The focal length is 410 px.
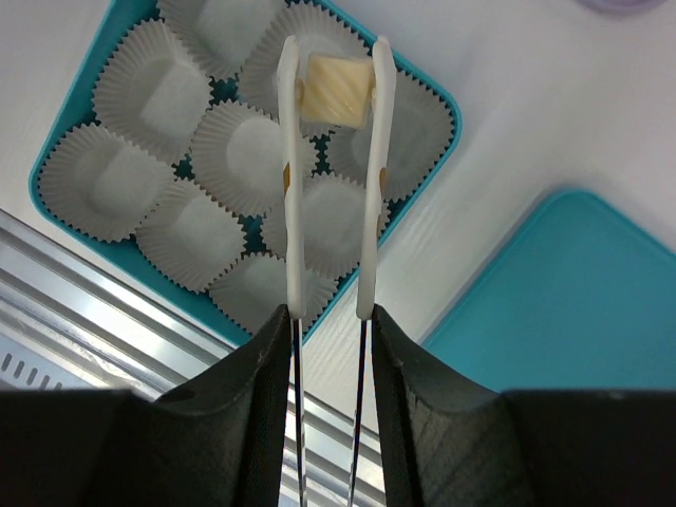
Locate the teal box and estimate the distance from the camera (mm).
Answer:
(449, 106), 225 mm

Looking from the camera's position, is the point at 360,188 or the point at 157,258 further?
the point at 157,258

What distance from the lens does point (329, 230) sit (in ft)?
0.827

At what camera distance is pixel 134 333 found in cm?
31.4

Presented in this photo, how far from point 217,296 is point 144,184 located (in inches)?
3.57

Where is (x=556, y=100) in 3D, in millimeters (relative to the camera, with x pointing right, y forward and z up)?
(135, 251, 95)

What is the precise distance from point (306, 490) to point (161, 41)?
1.128ft

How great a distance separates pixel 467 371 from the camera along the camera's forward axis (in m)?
0.301

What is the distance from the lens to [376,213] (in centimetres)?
13.4

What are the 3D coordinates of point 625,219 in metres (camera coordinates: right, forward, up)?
(0.188, 0.265, 0.023)

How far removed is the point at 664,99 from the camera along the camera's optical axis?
24.7cm

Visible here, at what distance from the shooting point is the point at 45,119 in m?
0.277

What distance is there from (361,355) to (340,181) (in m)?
0.130

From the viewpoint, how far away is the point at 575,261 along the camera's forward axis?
0.275 m

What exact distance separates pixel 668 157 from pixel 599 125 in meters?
0.049

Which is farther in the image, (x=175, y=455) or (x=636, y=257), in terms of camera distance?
(x=636, y=257)

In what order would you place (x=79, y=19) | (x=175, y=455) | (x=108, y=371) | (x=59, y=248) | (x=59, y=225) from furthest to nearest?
(x=108, y=371)
(x=59, y=248)
(x=79, y=19)
(x=59, y=225)
(x=175, y=455)

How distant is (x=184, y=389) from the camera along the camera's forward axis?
0.078 metres
